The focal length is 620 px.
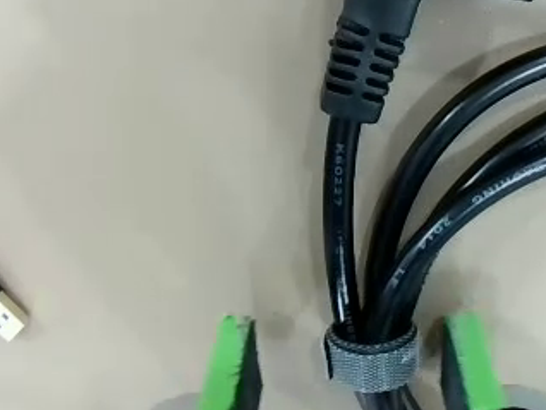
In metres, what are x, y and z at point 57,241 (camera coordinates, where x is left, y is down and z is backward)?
(0.059, 0.010, -0.165)

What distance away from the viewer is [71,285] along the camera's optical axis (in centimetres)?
16.9

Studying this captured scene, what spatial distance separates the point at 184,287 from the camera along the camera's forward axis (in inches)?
6.40

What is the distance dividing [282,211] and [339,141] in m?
0.03

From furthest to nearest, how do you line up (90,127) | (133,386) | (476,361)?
(133,386), (90,127), (476,361)

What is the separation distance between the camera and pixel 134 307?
6.61 inches

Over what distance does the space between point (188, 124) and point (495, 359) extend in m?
0.10

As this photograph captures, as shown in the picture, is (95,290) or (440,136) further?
(95,290)

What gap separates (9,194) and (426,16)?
11.8 cm

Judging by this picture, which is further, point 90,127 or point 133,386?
point 133,386

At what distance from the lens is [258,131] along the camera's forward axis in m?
0.14

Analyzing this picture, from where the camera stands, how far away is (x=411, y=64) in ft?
0.43

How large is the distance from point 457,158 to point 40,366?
139mm

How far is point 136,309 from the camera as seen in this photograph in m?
0.17

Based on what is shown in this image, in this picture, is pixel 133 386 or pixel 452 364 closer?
pixel 452 364

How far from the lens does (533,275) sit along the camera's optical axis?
145 millimetres

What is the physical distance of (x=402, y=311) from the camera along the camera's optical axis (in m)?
0.14

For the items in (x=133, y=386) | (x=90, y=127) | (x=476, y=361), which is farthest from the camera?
(x=133, y=386)

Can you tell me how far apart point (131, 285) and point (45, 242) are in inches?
1.07

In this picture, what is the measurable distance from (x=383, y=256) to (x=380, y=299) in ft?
0.03

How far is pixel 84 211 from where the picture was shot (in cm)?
16.0

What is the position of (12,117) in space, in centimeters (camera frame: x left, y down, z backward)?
(6.9, -2.2, -15.4)

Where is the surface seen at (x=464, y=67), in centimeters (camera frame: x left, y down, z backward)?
(-4.2, -3.0, -13.1)
